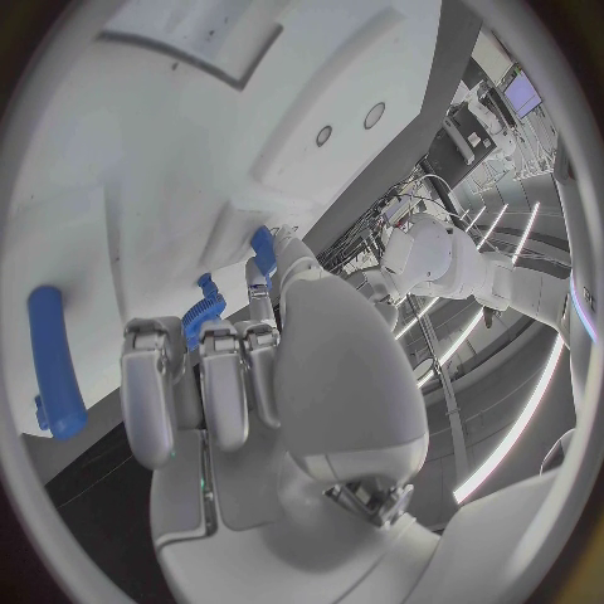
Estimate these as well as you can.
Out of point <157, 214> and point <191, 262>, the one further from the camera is point <191, 262>.
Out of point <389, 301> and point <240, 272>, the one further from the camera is point <389, 301>.
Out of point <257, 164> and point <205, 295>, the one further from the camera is point <205, 295>.
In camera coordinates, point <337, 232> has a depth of 443 millimetres.
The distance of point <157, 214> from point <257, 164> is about 56 millimetres.
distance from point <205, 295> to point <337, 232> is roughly 393 millimetres
